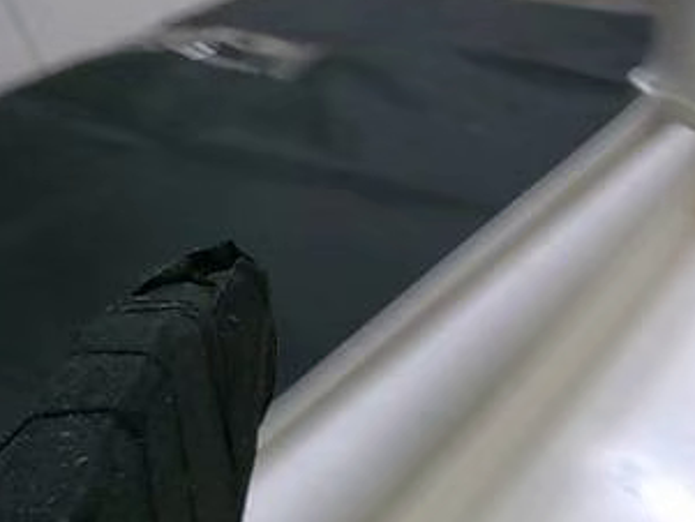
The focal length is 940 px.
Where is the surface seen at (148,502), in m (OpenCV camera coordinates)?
(-0.015, 0.018, 0.075)

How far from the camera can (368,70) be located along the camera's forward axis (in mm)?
720

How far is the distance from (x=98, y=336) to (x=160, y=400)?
0.45 inches

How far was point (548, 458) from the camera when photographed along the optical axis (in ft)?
0.964

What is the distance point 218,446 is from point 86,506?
2.2 cm

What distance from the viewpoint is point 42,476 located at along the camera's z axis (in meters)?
0.069

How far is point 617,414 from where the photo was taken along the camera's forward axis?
0.309 meters

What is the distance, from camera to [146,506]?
0.244ft

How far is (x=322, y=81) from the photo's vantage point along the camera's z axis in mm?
693

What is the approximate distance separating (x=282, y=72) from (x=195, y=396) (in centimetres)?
64.4

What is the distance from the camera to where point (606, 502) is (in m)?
0.278

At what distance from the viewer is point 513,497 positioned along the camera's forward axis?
0.920 ft

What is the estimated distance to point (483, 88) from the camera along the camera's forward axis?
68.6cm

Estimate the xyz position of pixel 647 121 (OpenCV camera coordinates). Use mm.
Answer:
(149, -69, 445)

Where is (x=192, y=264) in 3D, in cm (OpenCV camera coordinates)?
(-1.6, 0.0, 10.3)
